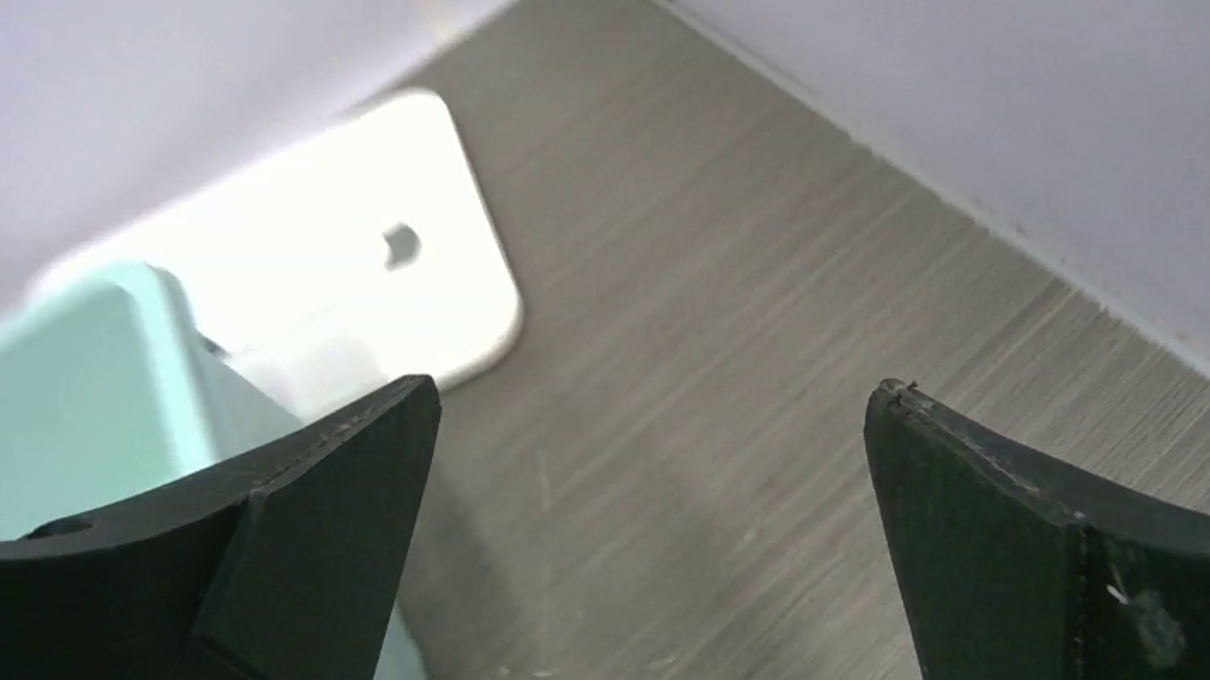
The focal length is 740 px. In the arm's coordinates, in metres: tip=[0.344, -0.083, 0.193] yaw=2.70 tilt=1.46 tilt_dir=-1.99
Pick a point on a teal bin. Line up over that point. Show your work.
Teal bin: at (95, 406)
Where the gripper would land: (761, 593)
Offset right in the picture ~ -0.252 m
Offset up in the picture ~ 0.065 m
Picture right, in the arm's axes = (cos(yaw), sin(yaw)) = (cos(2.70), sin(2.70)) = (-0.904, 0.427)
Picture up, in the arm's axes = (-sin(yaw), cos(yaw)) = (-0.427, -0.904)
Move = offset right * picture right + offset up * picture up = -0.252 * (-0.904, 0.427) + 0.065 * (-0.427, -0.904) = (0.200, -0.166) m
New position = tip + move = (0.344, -0.083) + (0.200, -0.166) = (0.544, -0.249) m
Distance to move = sqrt(0.200**2 + (-0.166)**2) = 0.260 m
Lined up to begin with (within 0.02 m)? 0.260 >= 0.02, so no
